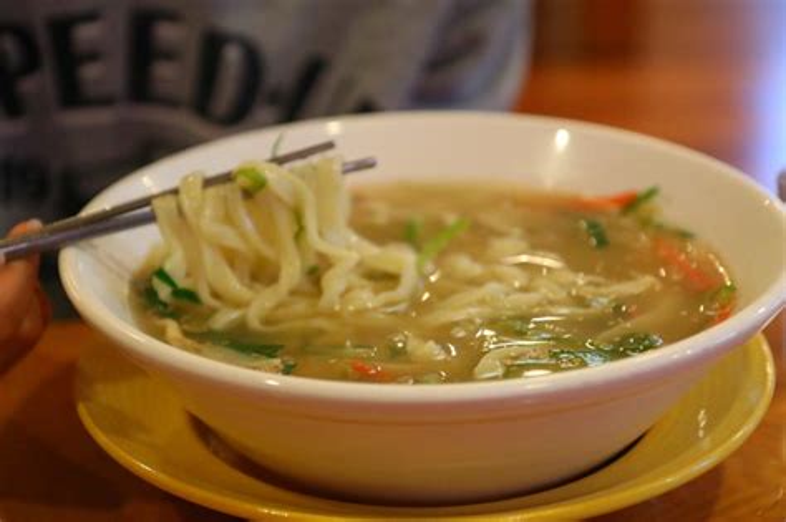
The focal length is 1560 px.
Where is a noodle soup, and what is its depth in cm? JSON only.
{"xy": [425, 277], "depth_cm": 46.8}
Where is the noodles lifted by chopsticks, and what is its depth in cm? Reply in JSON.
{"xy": [277, 247], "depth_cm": 46.2}
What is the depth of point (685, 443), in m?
0.39
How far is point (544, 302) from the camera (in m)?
0.44
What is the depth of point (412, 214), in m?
0.52
